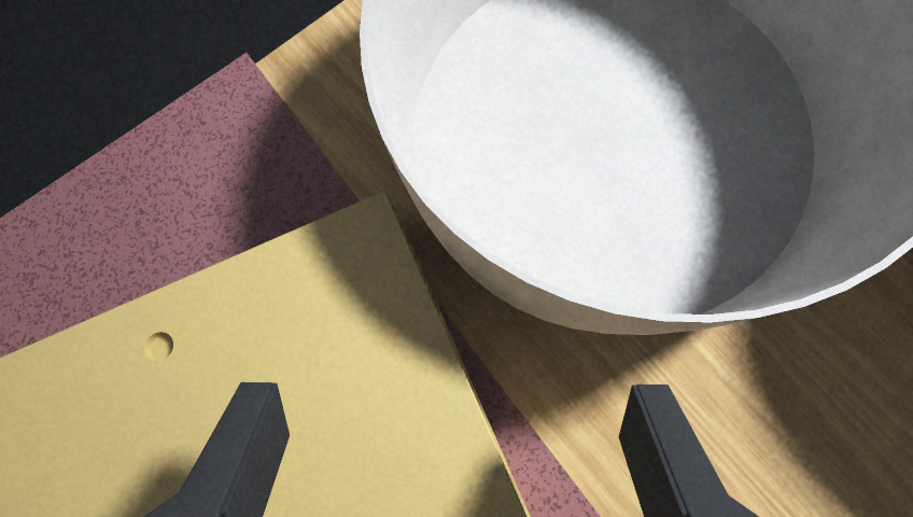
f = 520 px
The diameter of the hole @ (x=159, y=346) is 1.2 centimetres.
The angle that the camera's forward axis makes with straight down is 14°.
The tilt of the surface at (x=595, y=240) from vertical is 90°.
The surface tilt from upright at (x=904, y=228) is 0°.
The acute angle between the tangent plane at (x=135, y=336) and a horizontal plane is 0°.
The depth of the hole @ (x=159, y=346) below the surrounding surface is 0.4 centimetres.
